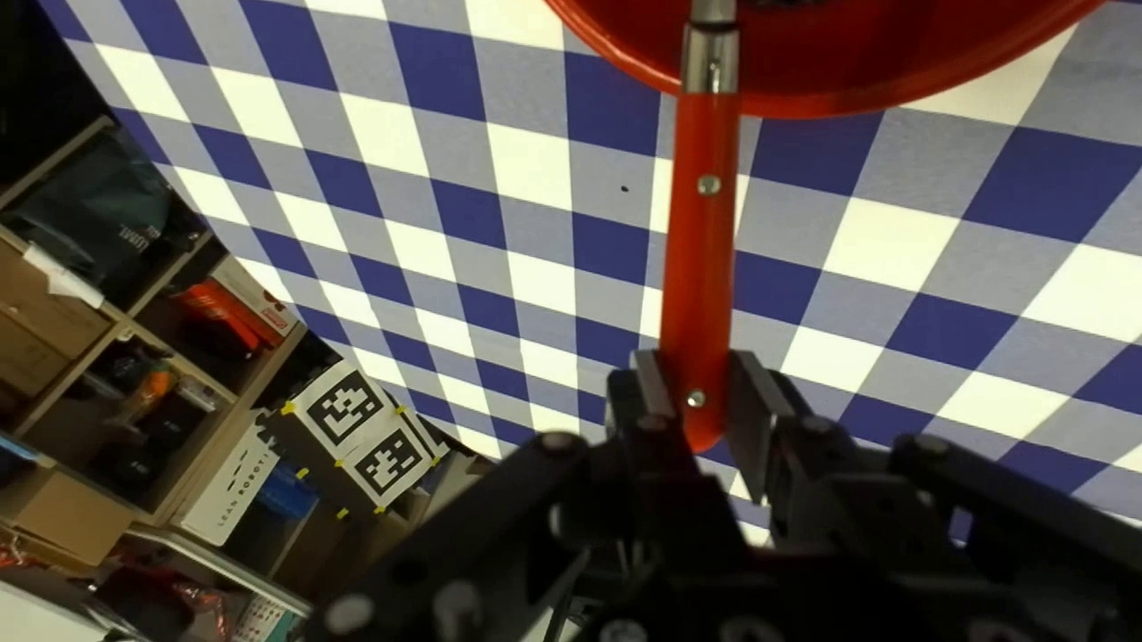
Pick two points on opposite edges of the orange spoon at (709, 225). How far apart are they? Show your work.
True span ~ 1.6 cm
Edges: (668, 223), (734, 227)
Apparent span = sqrt((734 - 668)**2 + (227 - 223)**2) = 66 px
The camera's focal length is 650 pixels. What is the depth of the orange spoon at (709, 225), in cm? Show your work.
Distance = focal length * true span / apparent span = 650 * 1.6 / 66 = 15.8 cm
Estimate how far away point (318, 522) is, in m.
2.053
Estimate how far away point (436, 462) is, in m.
2.240
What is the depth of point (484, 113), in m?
0.304
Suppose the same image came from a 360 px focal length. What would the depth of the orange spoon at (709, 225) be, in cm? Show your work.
Distance = focal length * true span / apparent span = 360 * 1.6 / 66 = 8.7 cm
